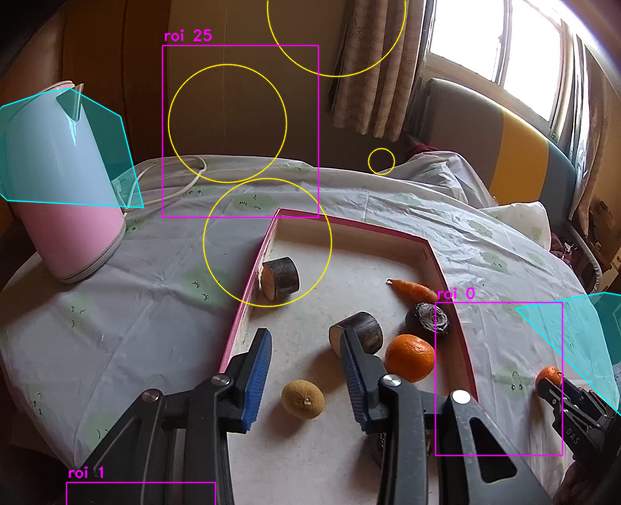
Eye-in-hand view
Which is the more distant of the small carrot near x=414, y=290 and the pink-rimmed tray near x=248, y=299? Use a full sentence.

Of the two, the small carrot near x=414, y=290 and the pink-rimmed tray near x=248, y=299, the farther is the small carrot.

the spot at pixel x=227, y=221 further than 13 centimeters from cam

Yes.

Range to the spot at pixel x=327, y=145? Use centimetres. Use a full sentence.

The depth at the spot at pixel x=327, y=145 is 112.4 centimeters.

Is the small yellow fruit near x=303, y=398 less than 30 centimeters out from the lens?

Yes.

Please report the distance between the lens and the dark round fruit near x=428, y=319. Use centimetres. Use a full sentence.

The dark round fruit near x=428, y=319 lies at roughly 18.8 centimeters from the camera.

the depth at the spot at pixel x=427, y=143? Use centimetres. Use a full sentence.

Seen from the camera, the spot at pixel x=427, y=143 lies at a depth of 82.2 centimeters.

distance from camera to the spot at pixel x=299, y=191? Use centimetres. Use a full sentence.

Measured from the camera, the spot at pixel x=299, y=191 is 35.2 centimeters away.

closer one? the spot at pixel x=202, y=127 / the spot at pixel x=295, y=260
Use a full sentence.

Between the spot at pixel x=202, y=127 and the spot at pixel x=295, y=260, the one more in the foreground is the spot at pixel x=295, y=260.

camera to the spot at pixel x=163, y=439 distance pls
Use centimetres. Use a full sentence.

As far as I can tell, the spot at pixel x=163, y=439 is 5.1 centimeters from the camera.

